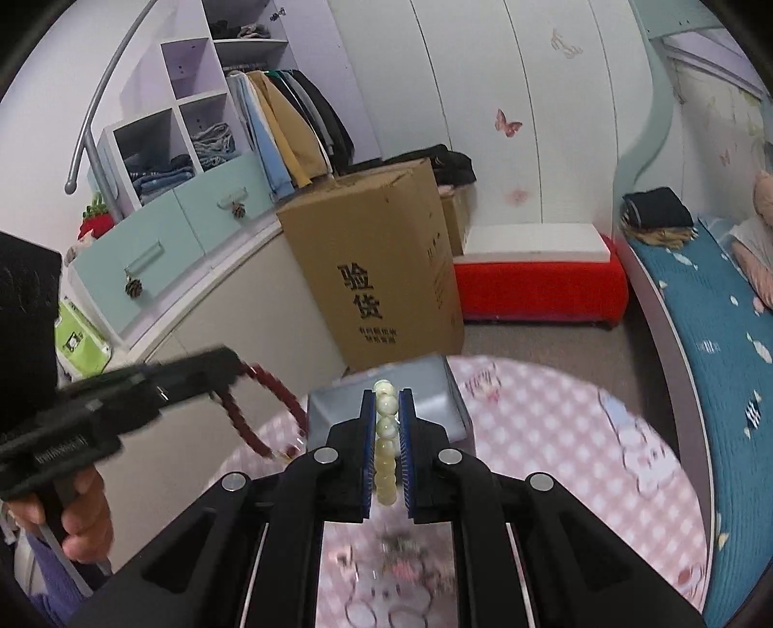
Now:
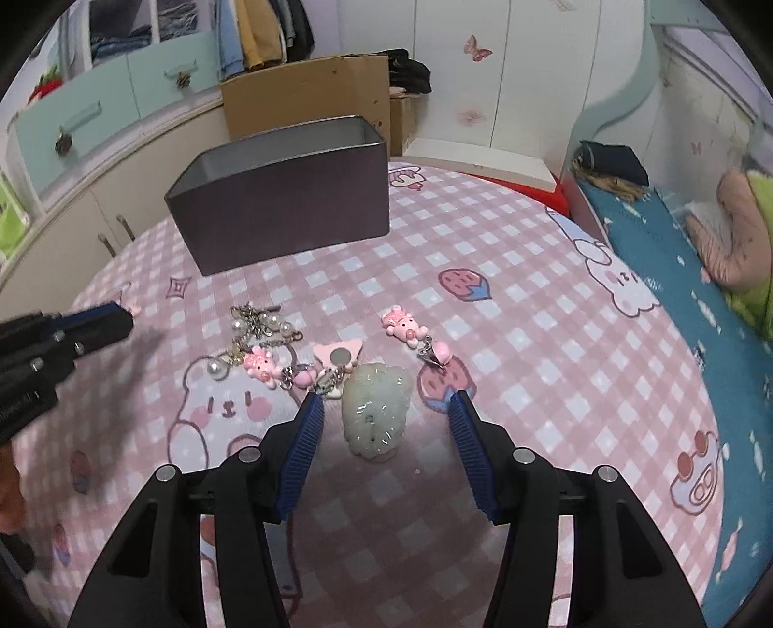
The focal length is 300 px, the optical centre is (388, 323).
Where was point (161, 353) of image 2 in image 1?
[325, 557]
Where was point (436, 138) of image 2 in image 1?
[491, 225]
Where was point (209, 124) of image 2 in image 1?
[276, 253]
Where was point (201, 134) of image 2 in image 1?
[269, 265]
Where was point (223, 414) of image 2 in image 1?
[383, 597]
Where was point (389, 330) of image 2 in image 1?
hidden
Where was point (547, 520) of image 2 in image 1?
on the gripper
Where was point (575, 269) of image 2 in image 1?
[612, 466]
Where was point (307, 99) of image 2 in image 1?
[367, 229]
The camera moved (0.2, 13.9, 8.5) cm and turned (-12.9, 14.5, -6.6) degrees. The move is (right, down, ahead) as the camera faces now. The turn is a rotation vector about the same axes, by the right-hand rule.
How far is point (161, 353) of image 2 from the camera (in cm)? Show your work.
Match in image 1: (325, 557)
Lens distortion: too large to triangulate
Depth by eye ≈ 14.5 cm
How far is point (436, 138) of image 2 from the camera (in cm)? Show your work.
Match in image 1: (491, 225)
Lens distortion: too large to triangulate
Depth by eye ≈ 123.7 cm
